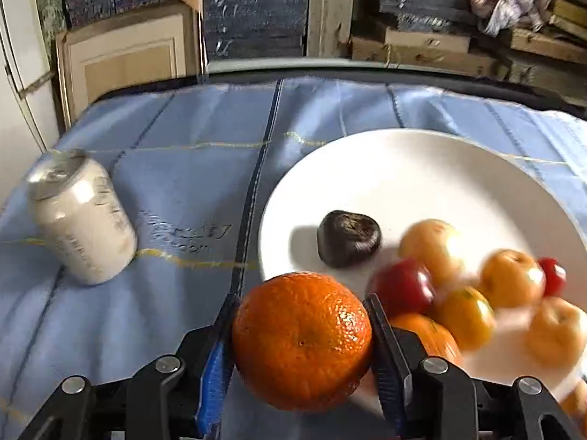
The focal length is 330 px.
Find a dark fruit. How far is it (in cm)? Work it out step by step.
Position in the image: (347, 237)
Opposite edges: (317, 239), (381, 239)
Size in the image = 381 − 317 = 64 px
Actual size ≈ 4.3 cm
Depth = focal length × actual size / size in the image = 330 × 4.3 / 64 = 22.2 cm
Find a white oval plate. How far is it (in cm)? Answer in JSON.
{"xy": [397, 176], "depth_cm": 28.4}
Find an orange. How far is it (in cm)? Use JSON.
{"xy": [302, 334], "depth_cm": 8.6}
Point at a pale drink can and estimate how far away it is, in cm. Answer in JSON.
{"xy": [82, 220], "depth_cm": 18.0}
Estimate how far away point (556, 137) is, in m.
0.381
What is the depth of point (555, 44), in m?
0.878
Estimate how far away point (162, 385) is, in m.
0.068
